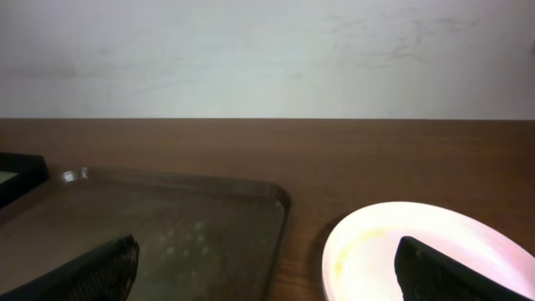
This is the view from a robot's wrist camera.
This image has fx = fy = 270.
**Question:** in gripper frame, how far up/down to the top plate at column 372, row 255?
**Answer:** 148 mm down.

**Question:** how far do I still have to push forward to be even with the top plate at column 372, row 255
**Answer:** 141 mm.

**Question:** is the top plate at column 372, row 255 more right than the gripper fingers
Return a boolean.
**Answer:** true

